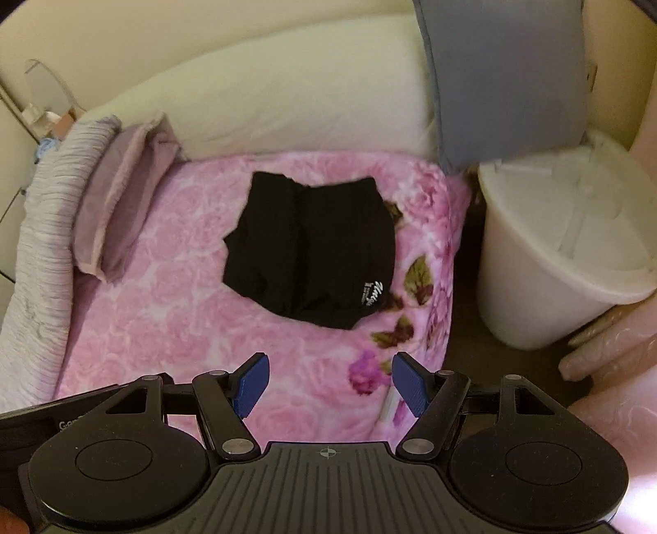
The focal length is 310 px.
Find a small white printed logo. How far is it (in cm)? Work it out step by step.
Location: (373, 293)
Edges: (369, 306), (375, 281)
Size in the image = √((375 - 369)² + (306 - 281)²) = 26 px
Physical size ≈ 3.9 cm
Distance = focal length × physical size / size in the image = 310 × 3.9 / 26 = 46.5 cm
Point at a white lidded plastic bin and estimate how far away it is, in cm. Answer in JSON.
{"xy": [567, 255], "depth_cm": 39.6}
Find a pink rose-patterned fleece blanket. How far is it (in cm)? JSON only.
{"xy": [185, 329], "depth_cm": 56.4}
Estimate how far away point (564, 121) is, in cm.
42.9
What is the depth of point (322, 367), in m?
0.441
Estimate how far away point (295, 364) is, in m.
0.457
